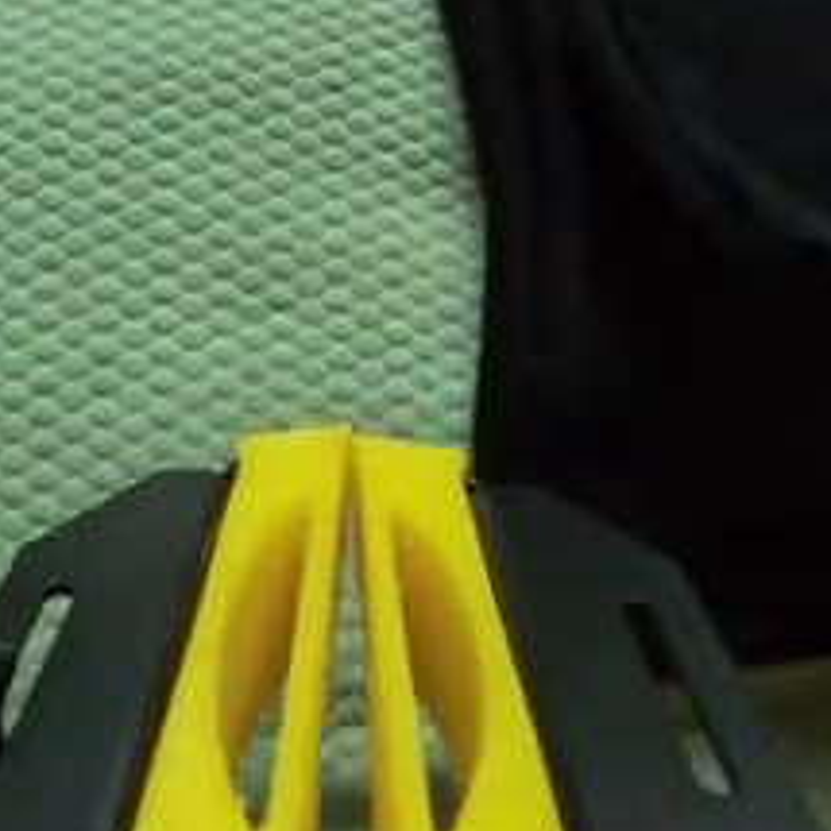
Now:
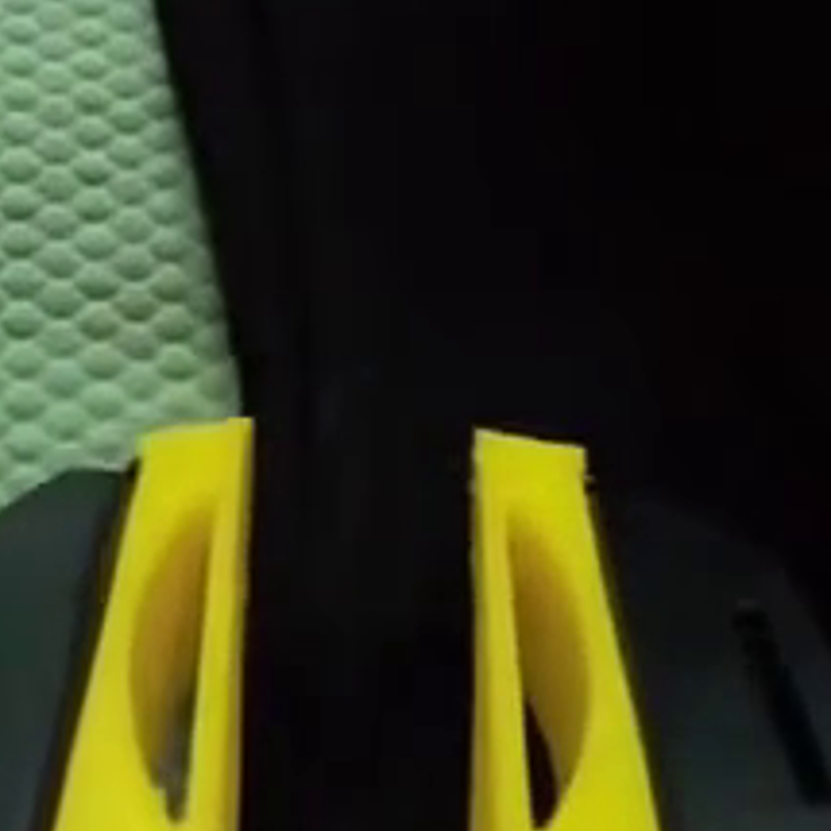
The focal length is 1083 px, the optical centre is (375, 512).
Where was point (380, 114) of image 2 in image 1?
[595, 41]
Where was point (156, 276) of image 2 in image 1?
[434, 140]
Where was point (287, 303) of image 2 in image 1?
[529, 163]
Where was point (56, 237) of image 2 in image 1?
[363, 107]
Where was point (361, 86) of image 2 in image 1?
[581, 21]
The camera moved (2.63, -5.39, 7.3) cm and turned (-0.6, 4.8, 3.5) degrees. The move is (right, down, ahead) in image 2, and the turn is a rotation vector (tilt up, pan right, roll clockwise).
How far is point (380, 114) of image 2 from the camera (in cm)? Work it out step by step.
In image 1: (595, 41)
Lens distortion: too large to triangulate
Depth by eye ≈ 19.3 cm
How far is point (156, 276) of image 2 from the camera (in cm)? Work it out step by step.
In image 1: (434, 140)
Lens distortion: too large to triangulate
Depth by eye ≈ 19.0 cm
